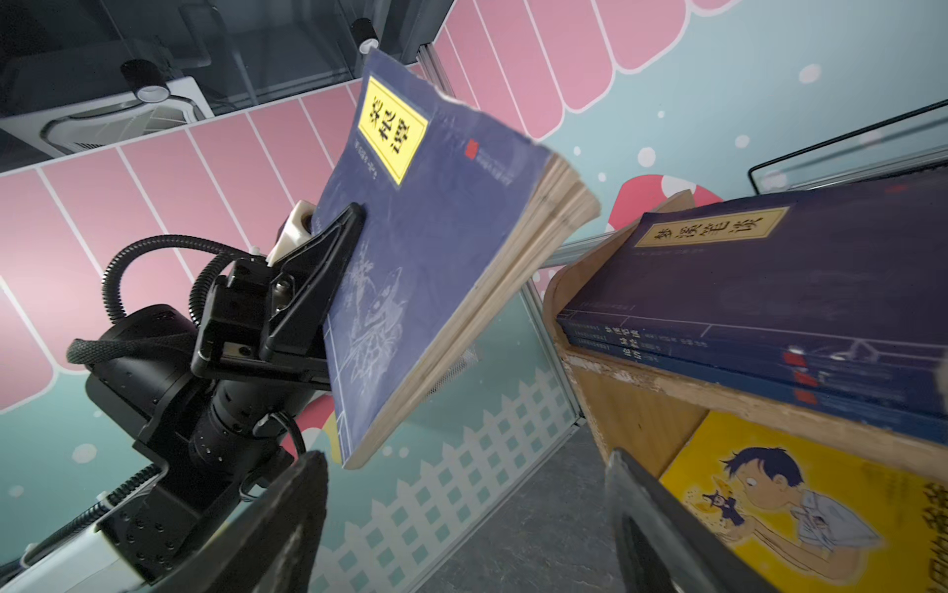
Measured sideways from the fingers, the position of the yellow book @ (769, 513) is 22.5 cm right.
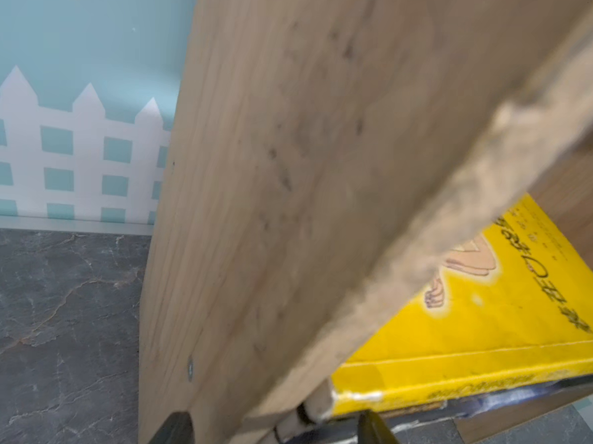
Measured sideways from the fingers, the position of the bright yellow book @ (486, 325) is 8.1 cm right.
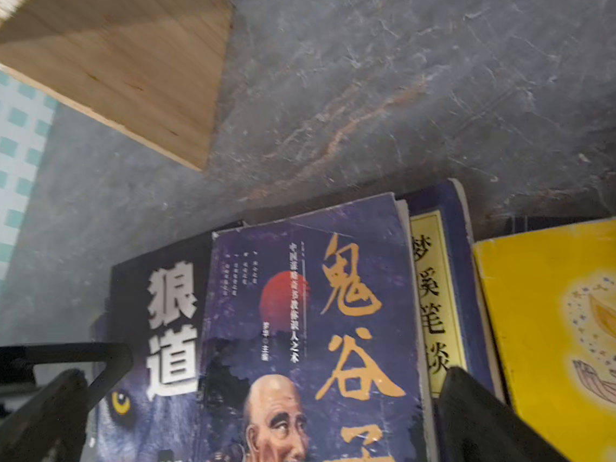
Measured sideways from the fingers, the position of the robed-man book @ (315, 325) is 3.4 cm right.
